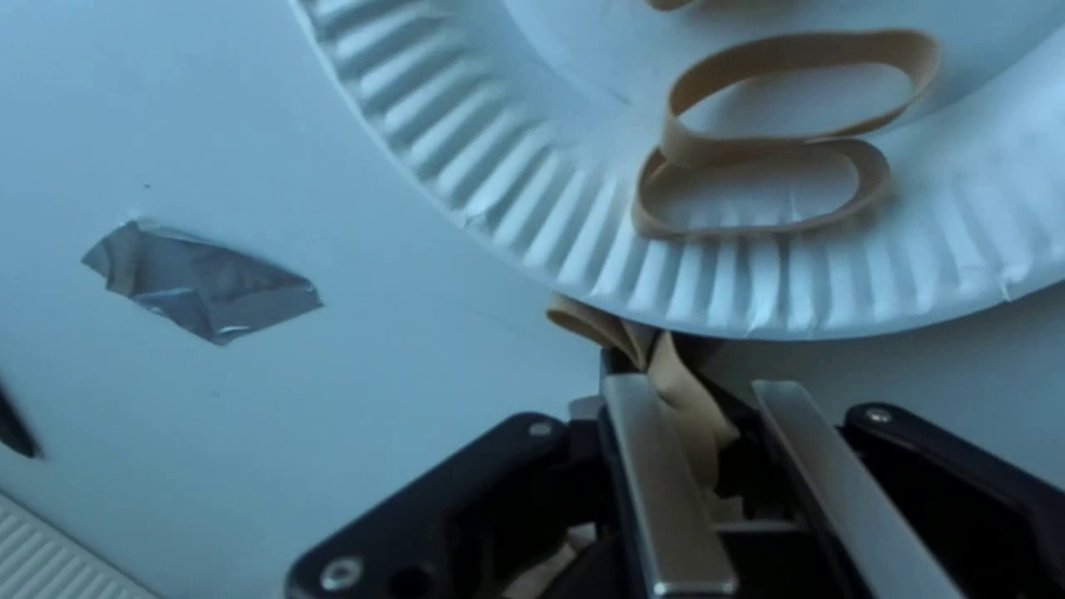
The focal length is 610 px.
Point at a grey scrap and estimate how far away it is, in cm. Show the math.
Pixel: (205, 285)
Edge pixels: (94, 246), (284, 320)
Apparent size = √((284 - 94)² + (320 - 246)²) = 204 px
Real size ≈ 6.5 cm
Depth = focal length · real size / apparent size = 610 · 6.5 / 204 = 19.4 cm
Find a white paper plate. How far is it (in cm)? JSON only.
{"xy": [504, 90], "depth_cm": 14.9}
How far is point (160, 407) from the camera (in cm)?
22.4
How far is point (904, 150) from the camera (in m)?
0.142
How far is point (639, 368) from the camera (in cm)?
15.0
